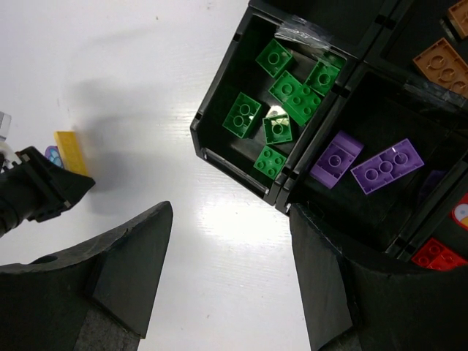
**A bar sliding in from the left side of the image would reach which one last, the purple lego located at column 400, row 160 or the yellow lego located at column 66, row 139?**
the purple lego

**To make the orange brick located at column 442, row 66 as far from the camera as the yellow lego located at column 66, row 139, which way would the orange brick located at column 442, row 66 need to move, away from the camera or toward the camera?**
away from the camera

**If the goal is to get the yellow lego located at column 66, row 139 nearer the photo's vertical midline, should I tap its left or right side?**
left

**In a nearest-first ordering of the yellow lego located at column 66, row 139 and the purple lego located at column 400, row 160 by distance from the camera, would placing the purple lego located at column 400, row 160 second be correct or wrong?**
wrong

